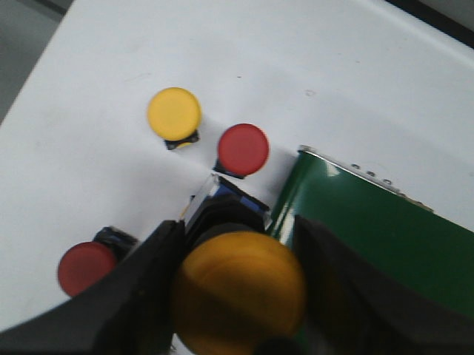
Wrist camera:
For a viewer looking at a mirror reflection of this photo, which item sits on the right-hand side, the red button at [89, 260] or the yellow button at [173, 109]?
The red button.
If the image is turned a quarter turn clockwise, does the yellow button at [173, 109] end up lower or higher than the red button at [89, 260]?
Lower.
